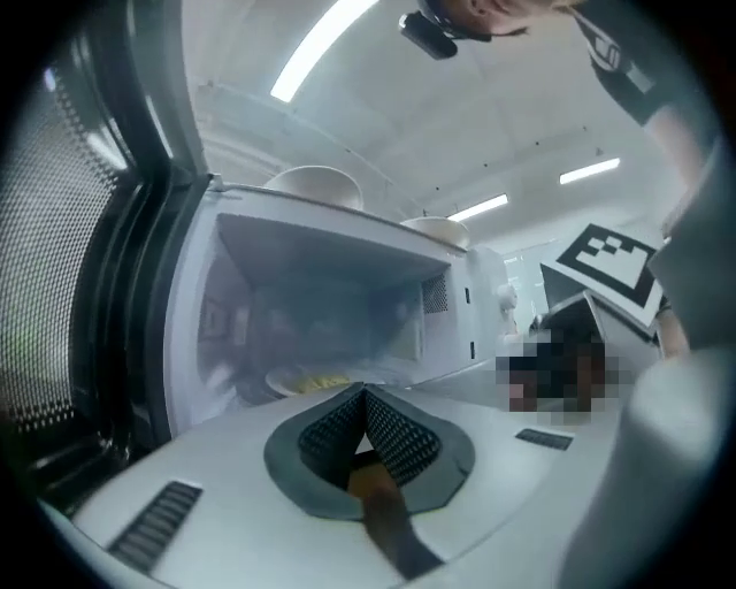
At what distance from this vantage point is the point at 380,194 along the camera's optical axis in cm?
288.7

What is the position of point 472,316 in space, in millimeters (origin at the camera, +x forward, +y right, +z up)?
(223, 149, -33)

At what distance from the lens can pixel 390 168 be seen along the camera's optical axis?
2.683 metres

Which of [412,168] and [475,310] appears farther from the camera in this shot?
[412,168]

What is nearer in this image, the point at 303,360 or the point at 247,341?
the point at 247,341

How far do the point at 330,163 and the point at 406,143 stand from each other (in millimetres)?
1239

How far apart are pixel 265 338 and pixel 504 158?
12.962ft

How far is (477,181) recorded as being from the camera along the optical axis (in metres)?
2.677

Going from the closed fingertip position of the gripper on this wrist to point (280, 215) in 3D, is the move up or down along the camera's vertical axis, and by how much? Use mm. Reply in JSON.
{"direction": "up", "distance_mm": 122}

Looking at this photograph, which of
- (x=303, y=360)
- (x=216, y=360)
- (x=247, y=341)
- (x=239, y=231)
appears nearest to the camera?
(x=239, y=231)

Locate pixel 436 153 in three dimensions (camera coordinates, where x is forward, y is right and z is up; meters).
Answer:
(2.318, 1.155, 2.336)

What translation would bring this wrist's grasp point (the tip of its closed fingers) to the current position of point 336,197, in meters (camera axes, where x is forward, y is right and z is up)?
(0.046, -0.038, 0.148)

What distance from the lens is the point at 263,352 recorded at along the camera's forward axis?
1.044 feet

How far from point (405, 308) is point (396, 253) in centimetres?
13.8

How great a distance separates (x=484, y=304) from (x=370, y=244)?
18.2cm

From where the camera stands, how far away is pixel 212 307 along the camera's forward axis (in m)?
0.180

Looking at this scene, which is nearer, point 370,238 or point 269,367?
point 370,238

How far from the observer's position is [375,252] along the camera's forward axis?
0.194 meters

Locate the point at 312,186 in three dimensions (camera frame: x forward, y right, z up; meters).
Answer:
(0.143, -0.051, 0.099)

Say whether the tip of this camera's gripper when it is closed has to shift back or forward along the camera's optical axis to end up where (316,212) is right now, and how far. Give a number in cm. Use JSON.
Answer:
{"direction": "forward", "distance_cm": 4.3}

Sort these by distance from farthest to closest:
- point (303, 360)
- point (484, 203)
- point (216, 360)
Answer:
1. point (484, 203)
2. point (303, 360)
3. point (216, 360)

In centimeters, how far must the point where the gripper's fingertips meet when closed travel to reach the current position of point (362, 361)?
31.7

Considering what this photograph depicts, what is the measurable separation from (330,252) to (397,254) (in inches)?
3.06

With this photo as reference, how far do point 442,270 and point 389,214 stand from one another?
11.120 ft

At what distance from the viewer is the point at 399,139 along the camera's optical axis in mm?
2139

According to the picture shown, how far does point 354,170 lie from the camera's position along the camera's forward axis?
243.9cm

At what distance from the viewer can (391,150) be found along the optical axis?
2331 millimetres
